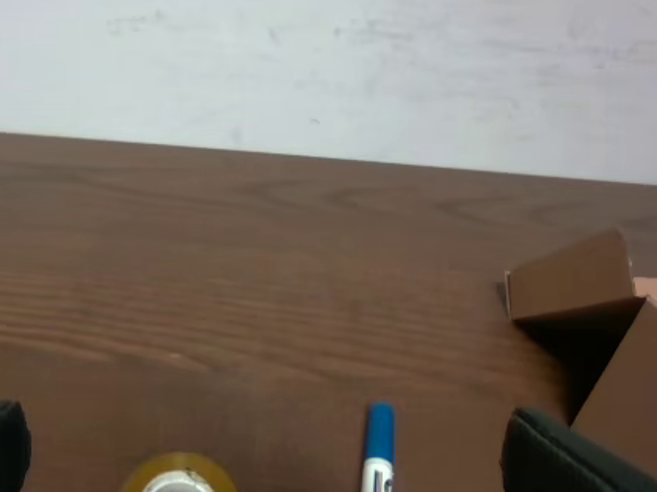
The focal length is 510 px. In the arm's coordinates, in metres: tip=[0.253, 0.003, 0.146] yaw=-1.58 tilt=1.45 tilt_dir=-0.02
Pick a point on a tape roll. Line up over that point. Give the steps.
Tape roll: pixel (171, 475)
Where the gripper would land: below the image
Offset right in the image ≈ -0.034 m
Offset up in the image ≈ 0.081 m
Image right, in the arm's axes = (cos(yaw), sin(yaw)) = (cos(-1.58), sin(-1.58)) = (-0.009, -1.000)
Image up, in the arm's axes = (-sin(yaw), cos(yaw)) = (1.000, -0.009)
Move = offset right * image right + offset up * image up = -0.034 * (-0.009, -1.000) + 0.081 * (1.000, -0.009) = (0.081, 0.033) m
Target = tip + move = (0.253, 0.003) + (0.081, 0.033) = (0.334, 0.036) m
Distance to move = sqrt(0.081^2 + 0.033^2) = 0.087 m
Lined up before the move (within 0.02 m)? 0.087 >= 0.02, so no
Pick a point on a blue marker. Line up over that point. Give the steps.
Blue marker: pixel (377, 469)
Where the gripper would land: below the image
Offset right in the image ≈ 0.065 m
Offset up in the image ≈ 0.090 m
Image right, in the arm's axes = (cos(yaw), sin(yaw)) = (cos(-1.58), sin(-1.58)) = (-0.009, -1.000)
Image up, in the arm's axes = (-sin(yaw), cos(yaw)) = (1.000, -0.009)
Move = offset right * image right + offset up * image up = 0.065 * (-0.009, -1.000) + 0.090 * (1.000, -0.009) = (0.089, -0.066) m
Target = tip + move = (0.253, 0.003) + (0.089, -0.066) = (0.342, -0.063) m
Distance to move = sqrt(0.089^2 + (-0.066)^2) = 0.111 m
Lined up before the move (within 0.02 m)? 0.111 >= 0.02, so no
